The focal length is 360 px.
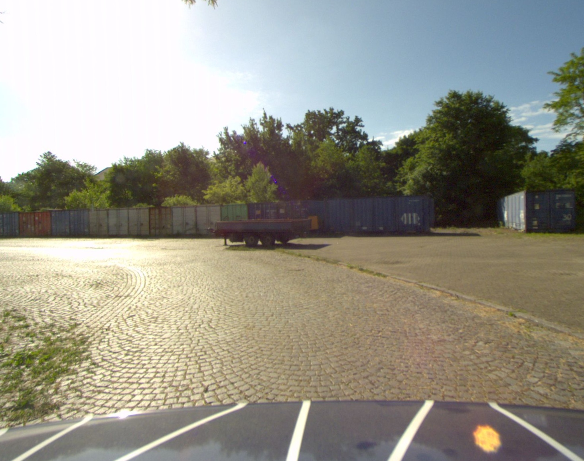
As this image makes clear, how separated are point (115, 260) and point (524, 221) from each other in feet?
74.4

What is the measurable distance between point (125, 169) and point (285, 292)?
60.5m

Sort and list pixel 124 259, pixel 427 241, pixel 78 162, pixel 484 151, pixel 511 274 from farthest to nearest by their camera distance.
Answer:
pixel 78 162 → pixel 484 151 → pixel 427 241 → pixel 124 259 → pixel 511 274

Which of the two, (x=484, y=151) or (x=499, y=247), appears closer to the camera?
(x=499, y=247)

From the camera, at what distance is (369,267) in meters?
11.8

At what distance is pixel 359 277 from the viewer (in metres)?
9.96

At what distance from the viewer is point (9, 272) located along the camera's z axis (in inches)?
496

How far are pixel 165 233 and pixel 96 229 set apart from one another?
806 cm

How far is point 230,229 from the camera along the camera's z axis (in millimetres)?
19865

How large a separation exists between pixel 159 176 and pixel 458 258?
48.6 meters

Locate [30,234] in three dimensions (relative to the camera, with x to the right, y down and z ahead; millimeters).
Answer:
(-26667, 344, 38383)

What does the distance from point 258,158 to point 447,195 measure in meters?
23.4

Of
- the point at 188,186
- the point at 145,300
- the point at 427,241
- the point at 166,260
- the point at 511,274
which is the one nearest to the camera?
the point at 145,300

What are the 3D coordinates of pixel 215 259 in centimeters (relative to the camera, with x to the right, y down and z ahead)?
(-301, 113, 1461)

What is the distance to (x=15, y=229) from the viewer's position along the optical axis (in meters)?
39.2

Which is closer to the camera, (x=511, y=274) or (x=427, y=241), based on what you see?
(x=511, y=274)

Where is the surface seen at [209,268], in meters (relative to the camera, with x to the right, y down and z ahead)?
(-2.65, 1.22, 12.00)

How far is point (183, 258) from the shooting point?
15301 mm

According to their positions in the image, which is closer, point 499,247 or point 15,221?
point 499,247

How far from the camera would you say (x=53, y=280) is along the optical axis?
10525 mm

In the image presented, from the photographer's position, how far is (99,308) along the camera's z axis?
7324 mm

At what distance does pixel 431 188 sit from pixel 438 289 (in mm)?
29474

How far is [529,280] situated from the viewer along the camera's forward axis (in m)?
8.69
